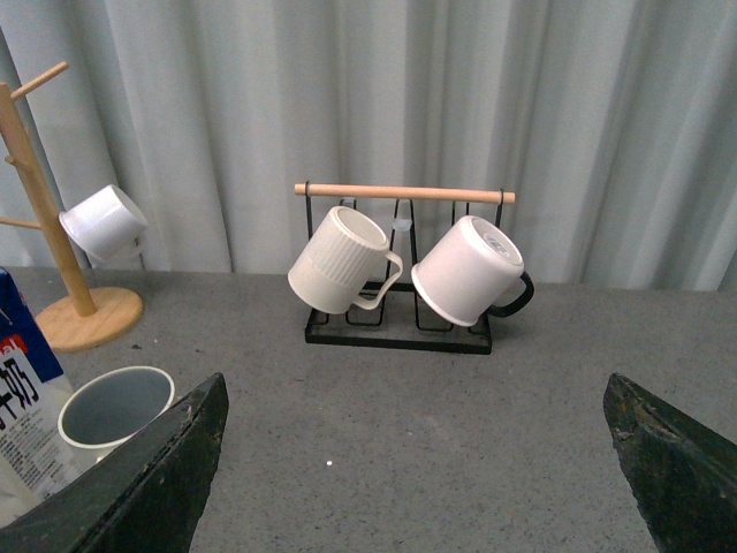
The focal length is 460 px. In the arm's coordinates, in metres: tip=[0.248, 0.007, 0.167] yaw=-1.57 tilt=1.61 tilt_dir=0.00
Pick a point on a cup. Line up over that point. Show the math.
Cup: pixel (328, 275)
Where the gripper would land: below the picture
Error right in the picture ≈ -0.057 m
Error up in the picture ≈ 0.357 m
Picture right, in the arm's axes = (cos(yaw), sin(yaw)) = (cos(-1.57), sin(-1.57)) = (0.001, -1.000)
Picture up, in the arm's axes = (-sin(yaw), cos(yaw)) = (1.000, 0.001)
Move = error right × picture right + error up × picture up = -0.057 × (0.001, -1.000) + 0.357 × (1.000, 0.001) = (0.357, 0.057) m
Target = tip + move = (0.248, 0.007) + (0.357, 0.057) = (0.605, 0.064) m
Distance to move = √(0.357² + 0.057²) = 0.362 m
Lined up already (within 0.02 m)? 0.362 ≥ 0.02, so no
